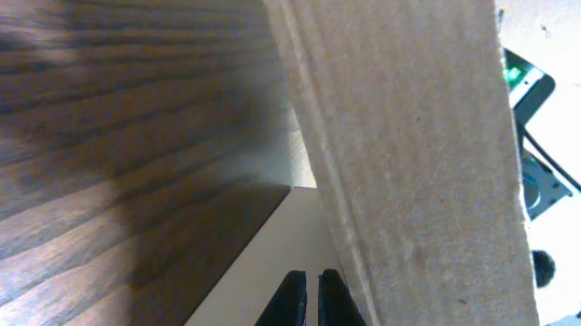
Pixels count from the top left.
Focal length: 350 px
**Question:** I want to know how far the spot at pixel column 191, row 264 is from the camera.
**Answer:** About 16.6 cm

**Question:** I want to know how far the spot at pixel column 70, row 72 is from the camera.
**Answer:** About 10.3 cm

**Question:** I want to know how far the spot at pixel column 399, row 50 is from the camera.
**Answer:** About 6.9 cm

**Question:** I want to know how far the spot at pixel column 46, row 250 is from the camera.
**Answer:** About 9.9 cm

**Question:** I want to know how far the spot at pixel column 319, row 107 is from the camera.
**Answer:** About 7.6 cm

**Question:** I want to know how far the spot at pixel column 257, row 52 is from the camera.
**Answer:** About 22.0 cm

